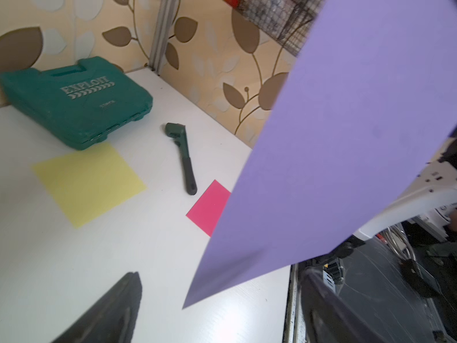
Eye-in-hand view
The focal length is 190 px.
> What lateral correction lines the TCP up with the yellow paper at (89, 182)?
Left: 0.259 m.
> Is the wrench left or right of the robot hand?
Left.
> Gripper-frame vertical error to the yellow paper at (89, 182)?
Down: 0.099 m.
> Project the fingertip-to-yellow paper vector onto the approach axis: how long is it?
0.269 m.
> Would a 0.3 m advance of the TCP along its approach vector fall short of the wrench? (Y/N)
Y.
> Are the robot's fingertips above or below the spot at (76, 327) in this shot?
Above.
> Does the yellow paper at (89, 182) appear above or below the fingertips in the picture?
Above.
